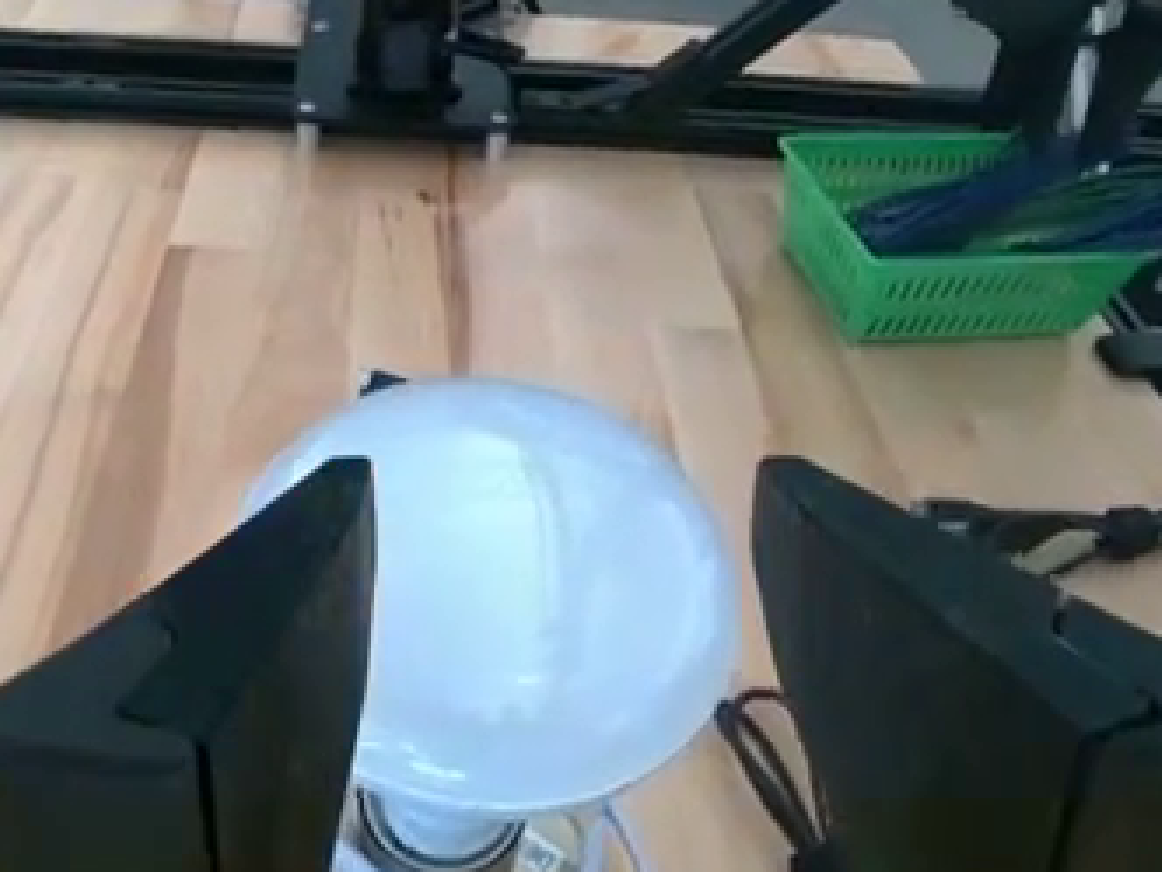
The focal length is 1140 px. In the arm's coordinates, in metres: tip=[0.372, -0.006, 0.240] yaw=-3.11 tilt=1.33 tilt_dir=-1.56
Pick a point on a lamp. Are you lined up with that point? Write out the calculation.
Lamp: pixel (551, 639)
Where the gripper would land if lowered vertically: below the picture
Offset right in the picture ≈ 0.009 m
Offset up in the picture ≈ 0.053 m
Picture right, in the arm's axes = (cos(yaw), sin(yaw)) = (cos(-3.11), sin(-3.11)) = (-1.000, -0.032)
Picture up, in the arm's axes = (-sin(yaw), cos(yaw)) = (0.032, -1.000)
Move = offset right × picture right + offset up × picture up = 0.009 × (-1.000, -0.032) + 0.053 × (0.032, -1.000) = (-0.007, -0.053) m
New position = tip + move = (0.372, -0.006) + (-0.007, -0.053) = (0.365, -0.059) m
Length of the move = √((-0.007)² + (-0.053)²) = 0.053 m
Lined up (within 0.02 m)? 0.053 ≥ 0.02, so no
